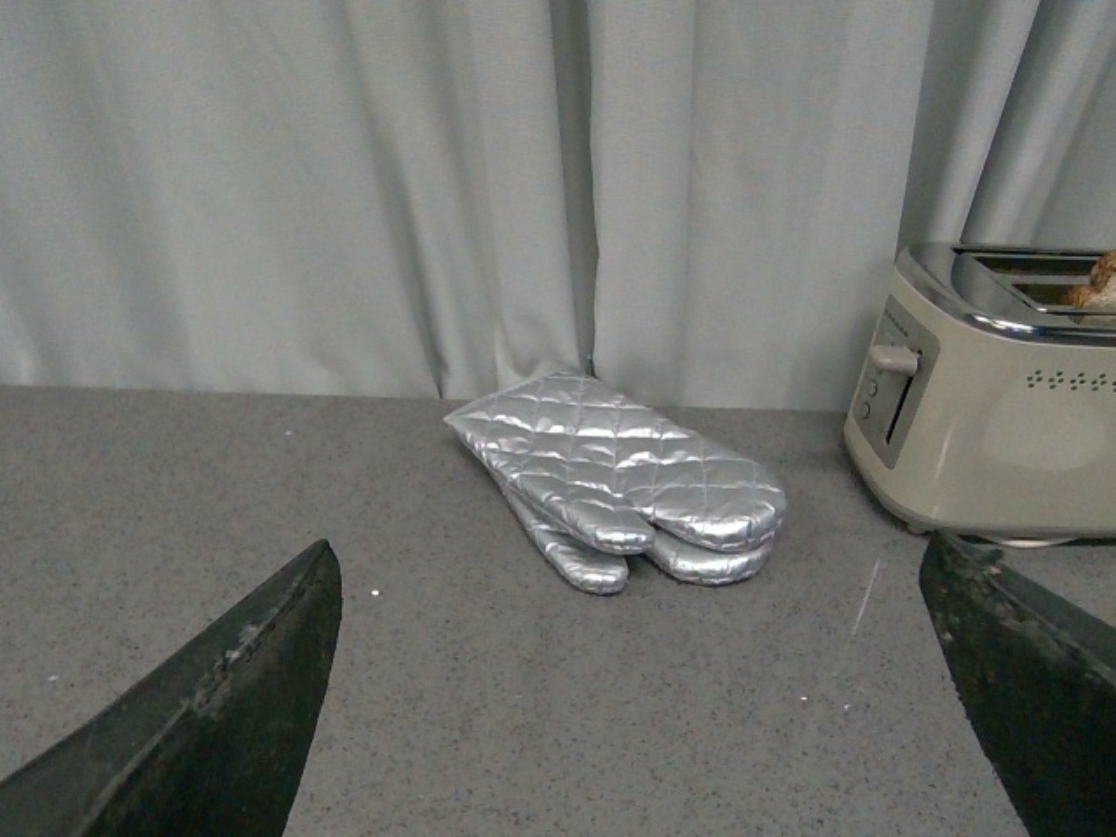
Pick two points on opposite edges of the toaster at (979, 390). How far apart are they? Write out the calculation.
Actual size ≈ 22.6 cm
Opposite edges: (979, 248), (979, 536)
Size in pixels = 536 - 248 = 288 px
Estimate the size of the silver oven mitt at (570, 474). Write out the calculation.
Actual size ≈ 27.8 cm
Opposite edges: (453, 413), (756, 571)
Size in pixels = √((756 - 453)² + (571 - 413)²) = 342 px
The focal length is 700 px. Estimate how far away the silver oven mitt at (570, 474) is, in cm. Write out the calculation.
Depth = focal length · actual size / size in pixels = 700 · 27.8 / 342 = 56.9 cm
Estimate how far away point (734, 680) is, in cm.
41.7
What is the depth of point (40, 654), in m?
0.417
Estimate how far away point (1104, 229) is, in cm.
59.7
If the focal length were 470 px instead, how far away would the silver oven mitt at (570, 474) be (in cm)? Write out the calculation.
Depth = focal length · actual size / size in pixels = 470 · 27.8 / 342 = 38.2 cm
